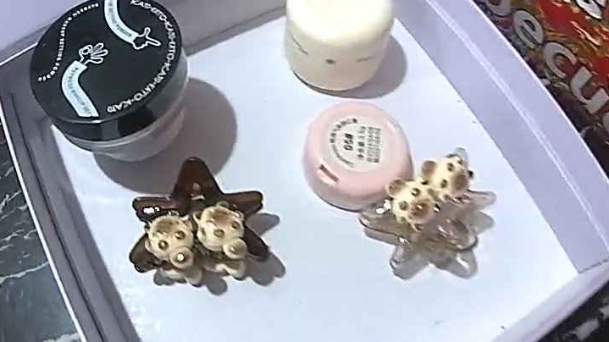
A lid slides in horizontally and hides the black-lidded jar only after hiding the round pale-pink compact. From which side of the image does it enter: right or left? right
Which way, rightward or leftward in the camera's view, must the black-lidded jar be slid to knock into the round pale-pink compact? rightward
